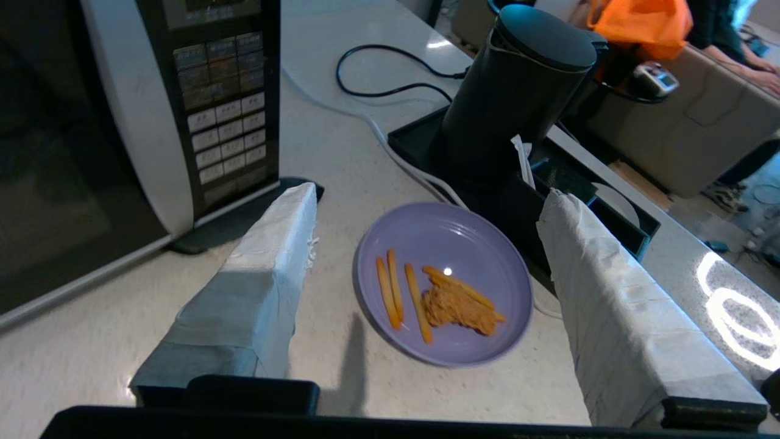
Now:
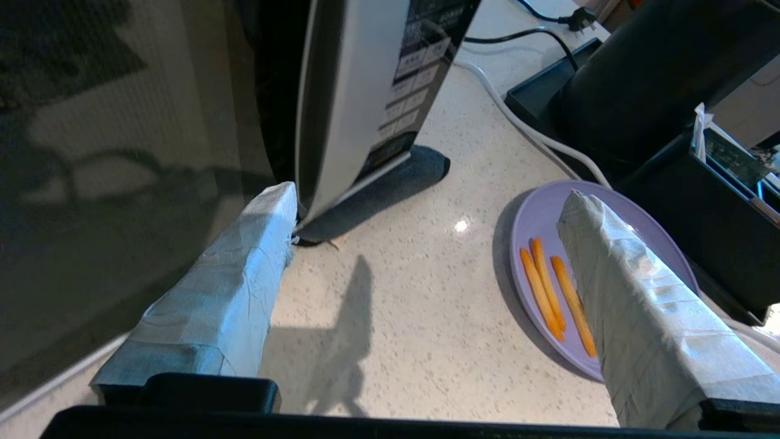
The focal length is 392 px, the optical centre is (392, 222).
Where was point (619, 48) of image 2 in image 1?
[460, 95]
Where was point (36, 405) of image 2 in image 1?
out of view
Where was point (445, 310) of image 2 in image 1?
[301, 306]
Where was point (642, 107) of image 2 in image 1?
[482, 140]
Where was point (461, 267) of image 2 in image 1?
[322, 273]
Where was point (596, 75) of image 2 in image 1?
[450, 117]
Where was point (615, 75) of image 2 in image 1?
[460, 117]
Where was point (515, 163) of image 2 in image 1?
[389, 191]
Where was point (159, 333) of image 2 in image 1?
on the gripper
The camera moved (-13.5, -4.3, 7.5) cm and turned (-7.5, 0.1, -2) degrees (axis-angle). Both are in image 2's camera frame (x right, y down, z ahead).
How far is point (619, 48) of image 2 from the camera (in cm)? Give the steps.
Match in image 1: (460, 95)
Lens distortion: small
Without the rotation = (460, 95) rotated by (7.5, -0.1, 2) degrees = (468, 38)
Parallax in x = 468 − 619 = -151 px
Pixels from centre = 468 − 392 = 76 px
Depth = (focal length × move right − pixels from centre × move ahead) ÷ parallax = (392 × (-13.5) − 76 × 7.5) ÷ (-151) = (-5292 − 570) ÷ (-151) = -5862 ÷ (-151) = 38.8 cm
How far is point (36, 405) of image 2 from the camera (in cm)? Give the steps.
Match in image 1: out of view, so can't triangulate
Depth by eye ≈ 22.1 cm
